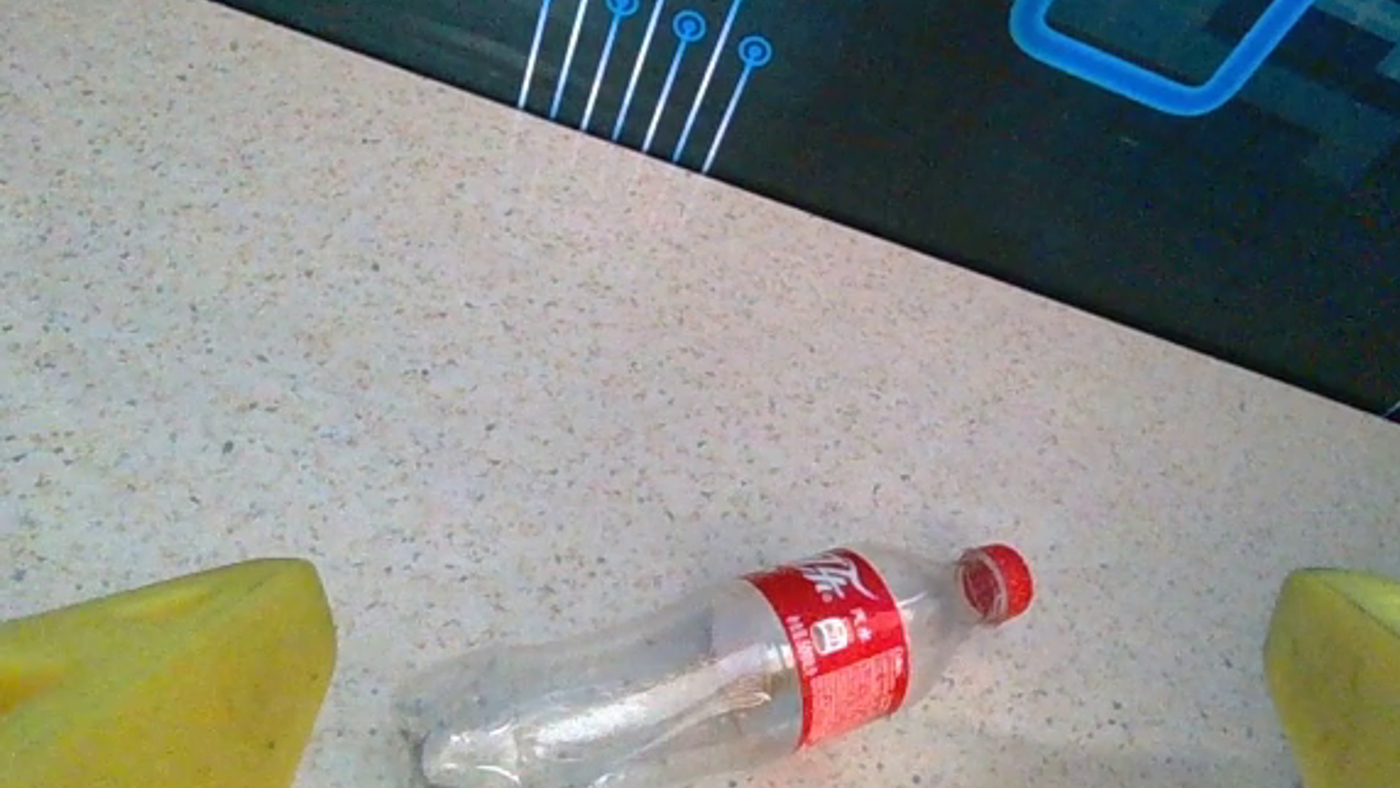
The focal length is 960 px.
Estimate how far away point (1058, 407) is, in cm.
53.4
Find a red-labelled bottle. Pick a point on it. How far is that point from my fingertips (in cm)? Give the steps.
Where the fingertips would meet: at (796, 615), depth ≈ 9.3 cm
Red-labelled bottle: at (735, 671), depth ≈ 30.7 cm
Forward = object depth - fingertip depth = 30.7 - 9.3 = 21.4 cm
Right of the fingertips ≈ -1.7 cm
Down from the fingertips ≈ 9.7 cm
Distance = √(forward² + right² + down²) = √(21.4² + (-1.7)² + 9.7²) = 23.6 cm
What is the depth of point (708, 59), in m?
0.512
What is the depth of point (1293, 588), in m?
0.089
